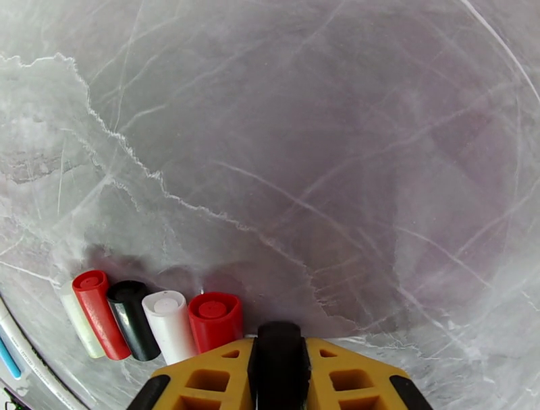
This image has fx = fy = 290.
From the end effector fingertips to the black cap seen at 279,336 it is 0.012 m.
